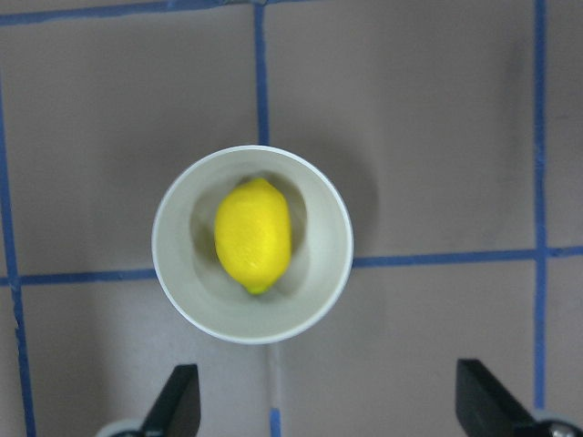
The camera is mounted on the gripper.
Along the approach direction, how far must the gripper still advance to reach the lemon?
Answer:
7.1 inches ahead.
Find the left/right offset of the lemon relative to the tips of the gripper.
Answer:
Roughly 1.8 inches to the left for the lemon.
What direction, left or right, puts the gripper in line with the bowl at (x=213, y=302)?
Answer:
Left, I think.
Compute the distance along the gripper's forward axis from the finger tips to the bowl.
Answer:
7.7 inches from the fingertips.
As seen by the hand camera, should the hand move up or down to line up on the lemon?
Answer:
That's a move up.
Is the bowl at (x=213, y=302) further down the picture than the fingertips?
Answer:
No.
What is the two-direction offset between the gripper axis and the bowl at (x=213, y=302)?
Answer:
Go 3.2 inches to the left and 1.4 inches down.
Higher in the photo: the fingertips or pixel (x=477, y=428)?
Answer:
In the photo, the fingertips appear higher than pixel (x=477, y=428).
